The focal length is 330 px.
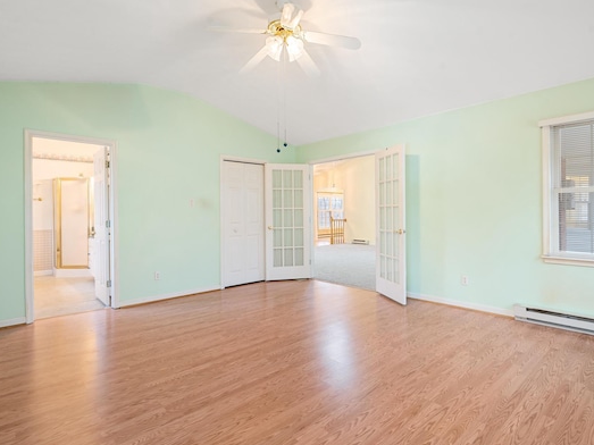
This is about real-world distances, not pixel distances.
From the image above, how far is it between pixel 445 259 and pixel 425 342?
152 cm

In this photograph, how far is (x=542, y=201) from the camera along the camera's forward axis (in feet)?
11.0

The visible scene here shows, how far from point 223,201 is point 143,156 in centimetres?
135

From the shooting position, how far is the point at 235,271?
563 cm

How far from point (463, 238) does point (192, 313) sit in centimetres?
351

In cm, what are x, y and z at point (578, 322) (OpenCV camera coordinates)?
(278, 99, 310)

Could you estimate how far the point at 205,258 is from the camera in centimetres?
520

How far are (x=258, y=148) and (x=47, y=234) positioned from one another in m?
4.82

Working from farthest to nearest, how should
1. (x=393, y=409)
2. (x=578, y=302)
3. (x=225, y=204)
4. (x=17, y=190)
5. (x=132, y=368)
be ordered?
(x=225, y=204) → (x=17, y=190) → (x=578, y=302) → (x=132, y=368) → (x=393, y=409)

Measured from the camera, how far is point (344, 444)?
1.75 metres

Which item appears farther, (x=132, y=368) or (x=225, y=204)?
(x=225, y=204)

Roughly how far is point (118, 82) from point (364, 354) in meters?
4.35

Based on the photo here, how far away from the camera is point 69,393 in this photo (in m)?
2.36

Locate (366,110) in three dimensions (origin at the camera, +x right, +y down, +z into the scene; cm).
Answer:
(99, -158, 453)

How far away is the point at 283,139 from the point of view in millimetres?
6080

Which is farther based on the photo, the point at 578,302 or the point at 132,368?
the point at 578,302

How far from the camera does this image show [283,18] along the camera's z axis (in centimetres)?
248

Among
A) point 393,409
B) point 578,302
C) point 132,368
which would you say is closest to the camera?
point 393,409

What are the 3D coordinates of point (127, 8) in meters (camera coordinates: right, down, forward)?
(-1.37, -1.75, 2.69)

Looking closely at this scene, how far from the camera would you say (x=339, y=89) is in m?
4.12

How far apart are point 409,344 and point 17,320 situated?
13.8 feet

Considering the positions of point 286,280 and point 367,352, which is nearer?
point 367,352

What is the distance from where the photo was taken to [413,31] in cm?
283
